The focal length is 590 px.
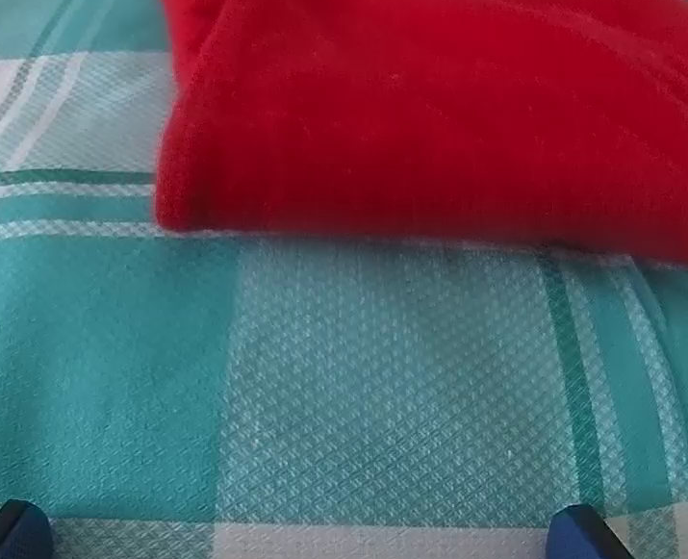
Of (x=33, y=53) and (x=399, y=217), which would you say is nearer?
(x=399, y=217)

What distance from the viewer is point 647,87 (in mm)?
171

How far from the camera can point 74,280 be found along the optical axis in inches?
5.06

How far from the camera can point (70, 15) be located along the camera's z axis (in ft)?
0.726

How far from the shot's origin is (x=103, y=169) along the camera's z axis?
0.159 m

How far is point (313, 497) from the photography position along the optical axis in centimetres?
9.8

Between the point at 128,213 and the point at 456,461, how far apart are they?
0.101m

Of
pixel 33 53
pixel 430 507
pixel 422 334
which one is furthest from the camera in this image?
pixel 33 53

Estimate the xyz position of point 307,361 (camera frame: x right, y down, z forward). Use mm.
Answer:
(-7, 16, 119)

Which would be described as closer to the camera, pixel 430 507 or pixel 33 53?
pixel 430 507

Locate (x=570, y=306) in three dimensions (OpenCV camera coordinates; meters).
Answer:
(0.055, 0.006, 0.138)

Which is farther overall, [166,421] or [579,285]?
[579,285]

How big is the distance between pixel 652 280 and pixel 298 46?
0.121 m

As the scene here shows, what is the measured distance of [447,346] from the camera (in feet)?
0.409

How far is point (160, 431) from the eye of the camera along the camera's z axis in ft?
0.341

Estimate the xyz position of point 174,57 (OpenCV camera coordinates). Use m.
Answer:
(-0.056, -0.076, 0.186)

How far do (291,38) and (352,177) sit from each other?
7.0cm

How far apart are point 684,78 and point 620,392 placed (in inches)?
6.10

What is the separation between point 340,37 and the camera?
0.179m

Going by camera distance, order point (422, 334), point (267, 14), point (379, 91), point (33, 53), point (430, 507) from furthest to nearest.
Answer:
point (33, 53), point (267, 14), point (379, 91), point (422, 334), point (430, 507)

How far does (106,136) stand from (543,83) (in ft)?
0.439

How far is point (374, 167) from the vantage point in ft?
0.424

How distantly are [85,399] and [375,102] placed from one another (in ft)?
0.324
